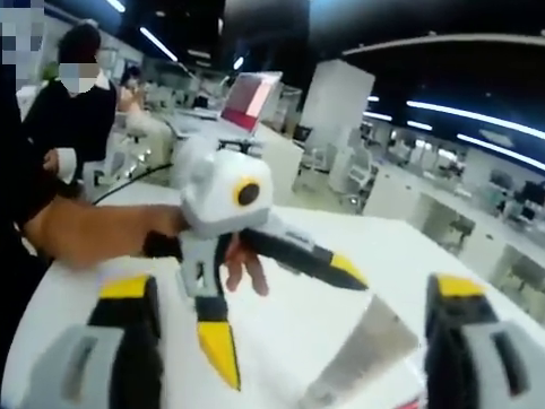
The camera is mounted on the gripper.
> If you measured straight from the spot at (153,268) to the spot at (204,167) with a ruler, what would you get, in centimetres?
I get 28cm.
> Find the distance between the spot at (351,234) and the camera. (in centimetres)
74cm, roughly.
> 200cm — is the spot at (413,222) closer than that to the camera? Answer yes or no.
No
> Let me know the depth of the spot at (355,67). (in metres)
I'd say 4.35m.
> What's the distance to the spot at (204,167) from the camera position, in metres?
The spot at (204,167) sits about 0.19m away.
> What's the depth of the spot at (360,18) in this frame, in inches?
Roughly 95in.
